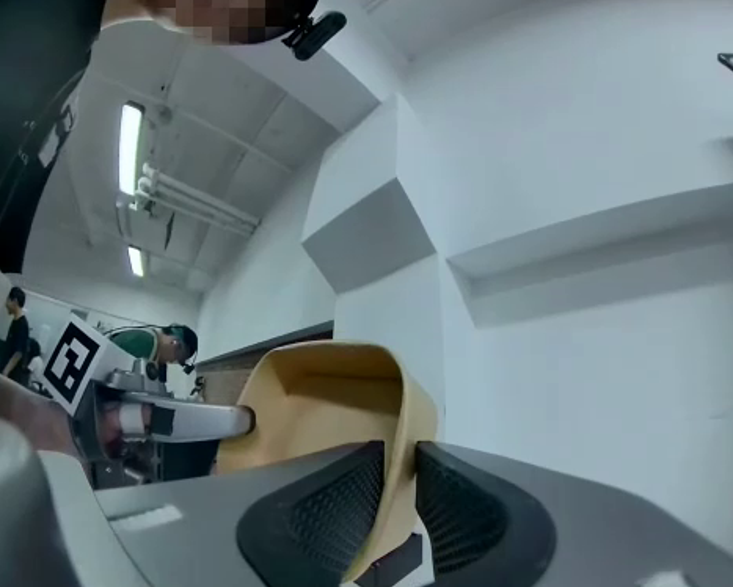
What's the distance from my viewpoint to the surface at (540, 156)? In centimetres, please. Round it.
46 cm, roughly.
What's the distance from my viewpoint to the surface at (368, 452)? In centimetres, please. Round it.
9 cm, roughly.
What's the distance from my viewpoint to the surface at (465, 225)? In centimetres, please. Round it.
56 cm, roughly.
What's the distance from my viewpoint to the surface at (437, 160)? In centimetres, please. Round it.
71 cm, roughly.
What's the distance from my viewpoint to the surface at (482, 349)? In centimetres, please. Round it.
57 cm, roughly.
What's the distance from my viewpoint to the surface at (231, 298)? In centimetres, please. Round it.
242 cm, roughly.
